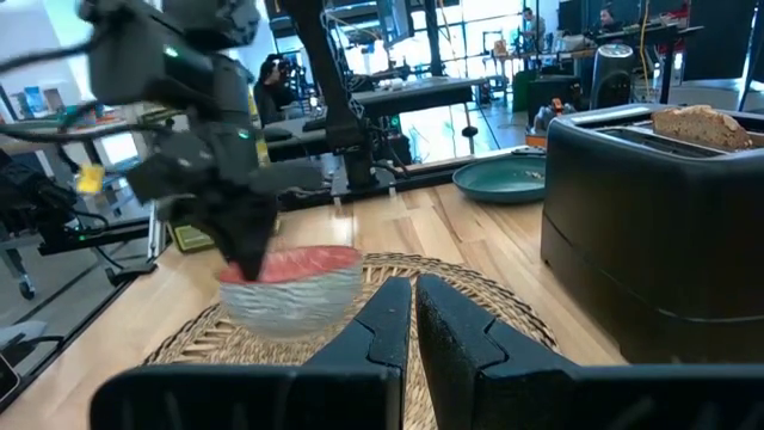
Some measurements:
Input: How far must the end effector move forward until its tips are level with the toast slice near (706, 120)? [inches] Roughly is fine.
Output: 7
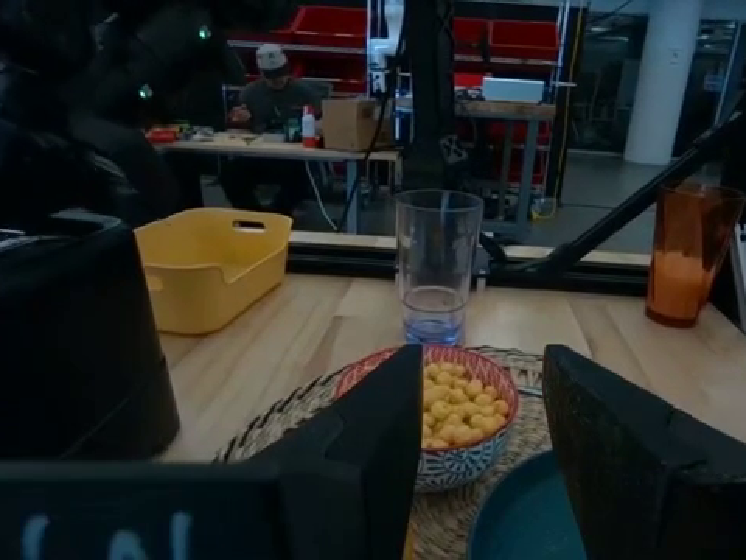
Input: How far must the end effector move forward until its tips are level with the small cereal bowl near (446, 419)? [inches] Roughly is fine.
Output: 6
